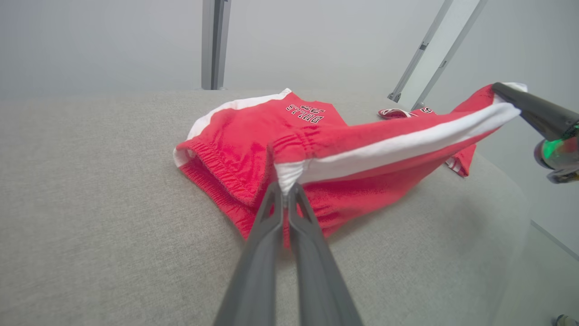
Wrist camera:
Q: Estimate how far the spot at x=239, y=237 lies from the spot at x=367, y=74 in the physical scene.
A: 1062 mm
Q: What is the depth value of the spot at x=524, y=98?
A: 206 mm
Q: Looking at this photo, what's the depth of the spot at x=382, y=28?
A: 887 mm
Q: If I'm looking through this camera, how far away is the spot at x=367, y=74?
A: 1020 mm
Q: please estimate depth for the spot at x=266, y=46
A: 684 mm
Q: Tell me the distance from the viewpoint to the spot at x=239, y=237.
A: 181 mm
Q: How long would a straight line from the spot at x=127, y=92 to the spot at x=382, y=28 be?
A: 964 mm
